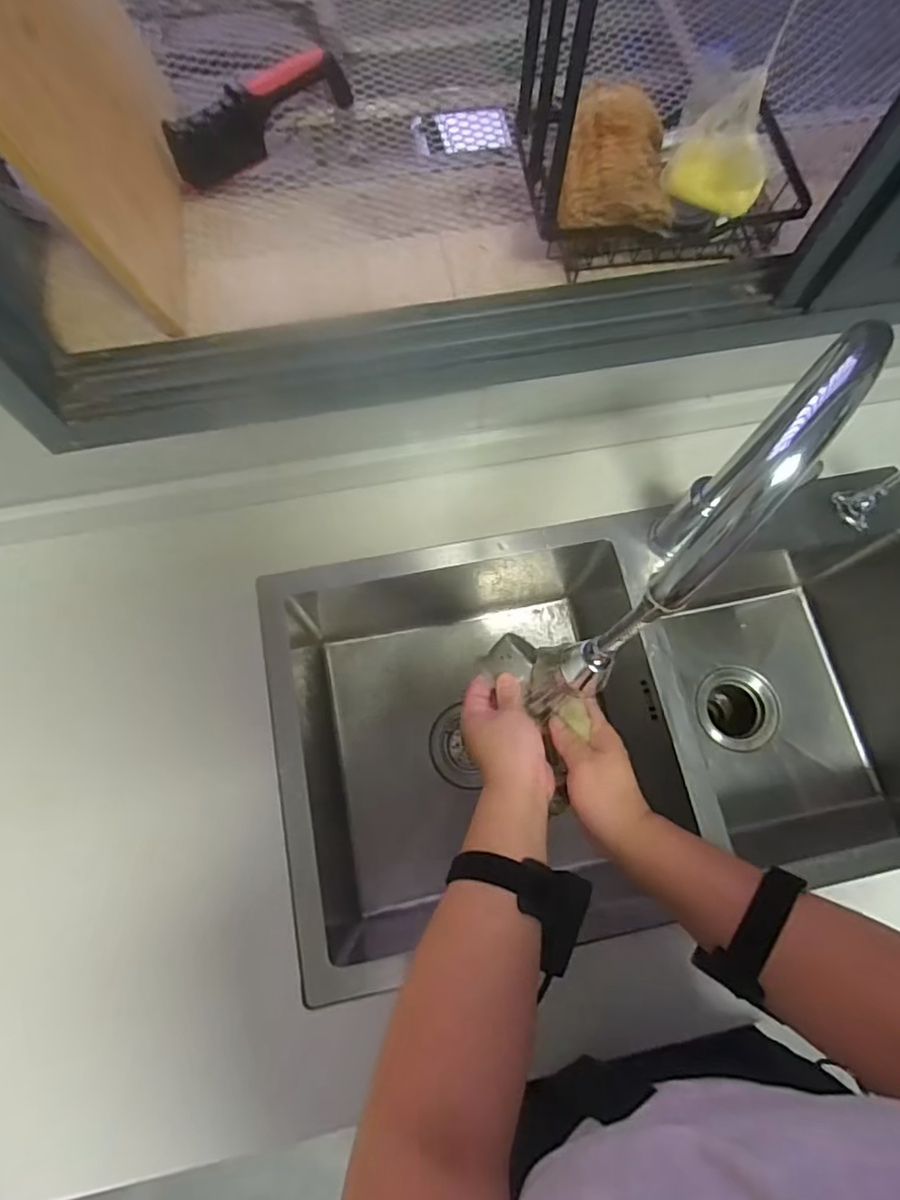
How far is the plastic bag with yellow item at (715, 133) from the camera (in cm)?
48.9
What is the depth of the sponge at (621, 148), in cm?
54.2
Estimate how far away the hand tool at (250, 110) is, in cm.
62.8
